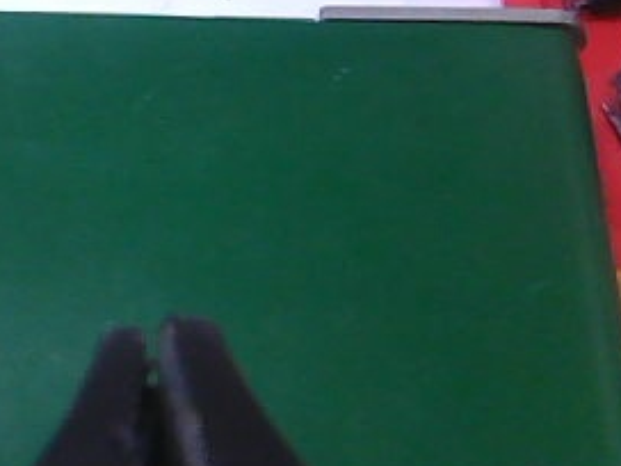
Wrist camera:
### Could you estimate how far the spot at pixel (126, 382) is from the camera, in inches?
Somewhere near 3.9 in.

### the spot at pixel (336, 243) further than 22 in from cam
nope

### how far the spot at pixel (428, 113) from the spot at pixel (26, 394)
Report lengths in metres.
The distance is about 0.136 m.

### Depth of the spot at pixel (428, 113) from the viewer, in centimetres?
The spot at pixel (428, 113) sits about 32.7 cm away.

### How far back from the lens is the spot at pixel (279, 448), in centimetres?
It's roughly 9.0 cm from the lens.

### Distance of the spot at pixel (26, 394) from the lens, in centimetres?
The depth is 28.2 cm.

